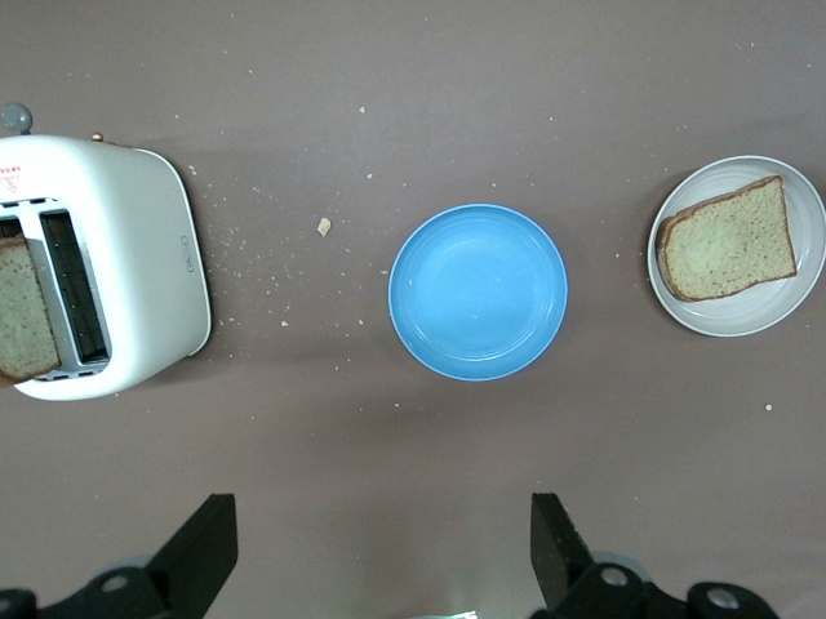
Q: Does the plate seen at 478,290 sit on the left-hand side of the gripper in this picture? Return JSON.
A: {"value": false}
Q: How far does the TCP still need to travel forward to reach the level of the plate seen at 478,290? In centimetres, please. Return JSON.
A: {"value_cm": 41.2}
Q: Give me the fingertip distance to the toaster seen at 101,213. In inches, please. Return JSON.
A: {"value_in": 14.6}
